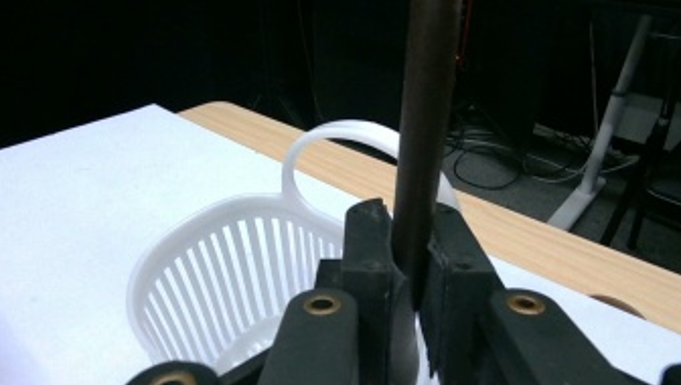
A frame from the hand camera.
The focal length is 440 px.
I'd like the distance from the camera to the spot at (560, 144). A rough figure will do. Use a full sentence.
The camera is separated from the spot at (560, 144) by 181 centimetres.
Tell me the distance from the viewpoint to the spot at (144, 195). A rough figure will do. Use a full sentence.
In camera coordinates, the spot at (144, 195) has a depth of 39 centimetres.
I'd like the distance from the camera to the spot at (598, 90). A rough figure will do. Use a full sentence.
From the lens, the spot at (598, 90) is about 155 centimetres away.
Report the depth value at the spot at (452, 359). A rough figure will do. Use a full sentence.
From where the picture was taken, the spot at (452, 359) is about 8 centimetres away.
How distant is the spot at (13, 325) from the spot at (144, 195)? A rough figure will do. Use a full sentence.
The real-world distance between the spot at (144, 195) and the spot at (13, 325) is approximately 15 centimetres.
Compute the depth of the spot at (37, 94) in camera coordinates. A rough figure will do. Use a full sentence.
The picture puts the spot at (37, 94) at a depth of 109 centimetres.
Is the distance from the camera to the spot at (329, 146) greater than the distance to the spot at (13, 325)? Reply YES or NO.
YES
